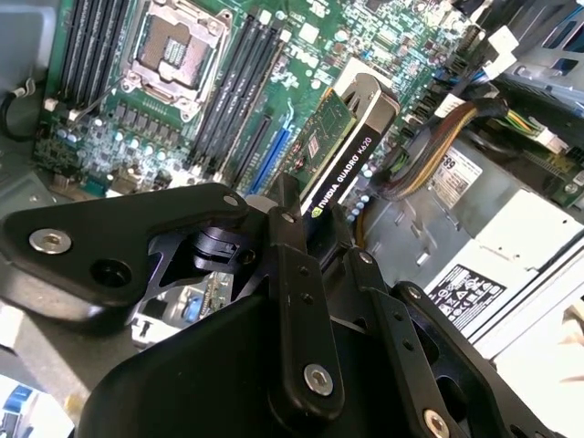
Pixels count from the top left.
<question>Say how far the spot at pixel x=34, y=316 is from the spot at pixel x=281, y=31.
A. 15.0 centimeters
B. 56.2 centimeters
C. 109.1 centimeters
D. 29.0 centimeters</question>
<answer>D</answer>
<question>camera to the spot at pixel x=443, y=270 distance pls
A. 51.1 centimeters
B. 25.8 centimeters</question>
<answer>B</answer>
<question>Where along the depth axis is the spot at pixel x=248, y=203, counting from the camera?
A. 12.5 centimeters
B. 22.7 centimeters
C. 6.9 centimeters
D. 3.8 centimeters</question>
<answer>A</answer>
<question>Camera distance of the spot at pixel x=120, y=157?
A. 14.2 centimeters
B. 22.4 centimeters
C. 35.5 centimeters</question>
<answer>C</answer>
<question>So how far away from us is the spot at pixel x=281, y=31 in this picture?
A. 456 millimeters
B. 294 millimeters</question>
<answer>B</answer>
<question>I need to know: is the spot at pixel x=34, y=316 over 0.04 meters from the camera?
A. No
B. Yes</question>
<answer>B</answer>
